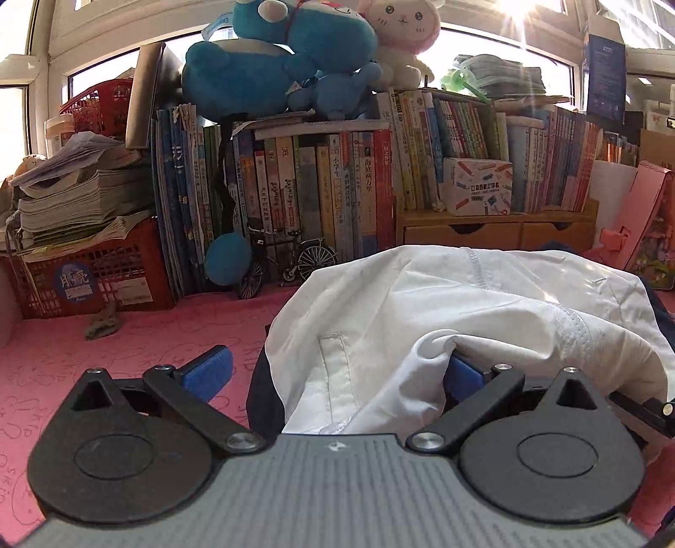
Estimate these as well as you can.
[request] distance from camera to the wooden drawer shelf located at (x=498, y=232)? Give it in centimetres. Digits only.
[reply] 50.9
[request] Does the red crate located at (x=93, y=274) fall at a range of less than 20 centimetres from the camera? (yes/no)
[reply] no
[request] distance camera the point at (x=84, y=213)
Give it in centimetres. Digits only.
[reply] 31.3
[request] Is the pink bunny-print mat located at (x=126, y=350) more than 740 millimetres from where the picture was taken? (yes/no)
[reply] no
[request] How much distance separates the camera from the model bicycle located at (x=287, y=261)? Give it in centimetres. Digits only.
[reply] 48.6
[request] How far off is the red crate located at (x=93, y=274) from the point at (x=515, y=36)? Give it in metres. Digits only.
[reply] 1.026
